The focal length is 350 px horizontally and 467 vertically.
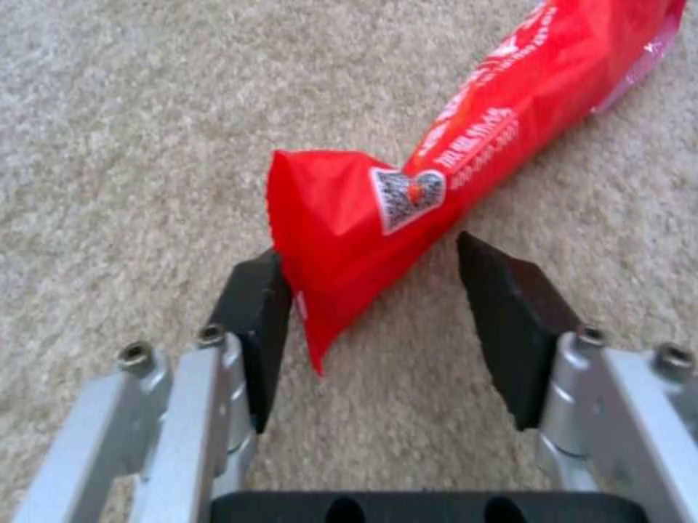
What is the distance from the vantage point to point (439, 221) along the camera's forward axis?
11.9 cm

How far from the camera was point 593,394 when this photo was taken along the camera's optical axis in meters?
0.07

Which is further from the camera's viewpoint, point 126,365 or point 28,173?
point 28,173

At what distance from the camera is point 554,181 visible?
0.14 metres

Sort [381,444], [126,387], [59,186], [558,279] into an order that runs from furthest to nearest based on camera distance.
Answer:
[59,186]
[558,279]
[381,444]
[126,387]

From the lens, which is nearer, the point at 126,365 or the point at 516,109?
the point at 126,365

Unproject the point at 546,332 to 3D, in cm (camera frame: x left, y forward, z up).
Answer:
(-4.4, 7.9, -1.2)

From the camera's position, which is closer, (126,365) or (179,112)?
(126,365)

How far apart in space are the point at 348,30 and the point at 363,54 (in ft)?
0.07

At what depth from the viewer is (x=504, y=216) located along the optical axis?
0.449ft

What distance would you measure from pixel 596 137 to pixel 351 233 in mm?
123

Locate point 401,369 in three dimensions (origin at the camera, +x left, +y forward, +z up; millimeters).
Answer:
(-16, 113, -26)

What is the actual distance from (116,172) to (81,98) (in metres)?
0.05

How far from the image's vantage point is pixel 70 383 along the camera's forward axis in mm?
113

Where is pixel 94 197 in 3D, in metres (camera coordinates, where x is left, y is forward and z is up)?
(0.109, 0.148, 0.020)

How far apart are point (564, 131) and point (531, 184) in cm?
3.1

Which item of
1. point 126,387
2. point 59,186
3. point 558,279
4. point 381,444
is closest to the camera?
point 126,387

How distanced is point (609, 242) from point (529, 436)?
0.07 metres

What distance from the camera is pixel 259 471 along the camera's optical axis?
0.333 ft

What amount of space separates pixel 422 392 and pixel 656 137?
0.14 m

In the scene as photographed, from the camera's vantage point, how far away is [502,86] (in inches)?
5.00

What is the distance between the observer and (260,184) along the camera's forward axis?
0.15m

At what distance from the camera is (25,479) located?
0.10m
